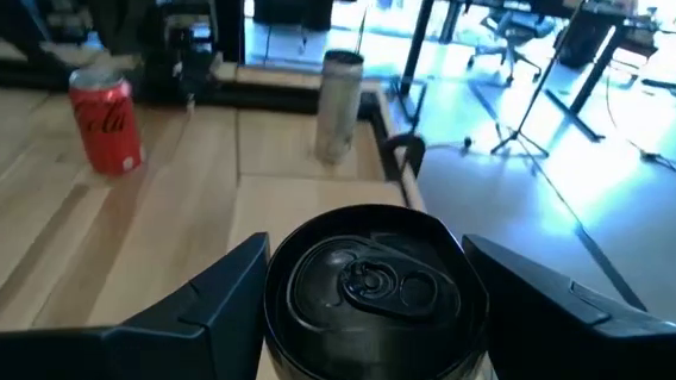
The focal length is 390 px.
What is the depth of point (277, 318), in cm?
9.0
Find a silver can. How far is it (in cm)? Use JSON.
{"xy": [336, 116], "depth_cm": 54.1}
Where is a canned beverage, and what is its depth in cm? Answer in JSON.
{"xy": [100, 88], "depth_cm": 42.9}
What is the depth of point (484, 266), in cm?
9.2
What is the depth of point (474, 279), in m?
0.096
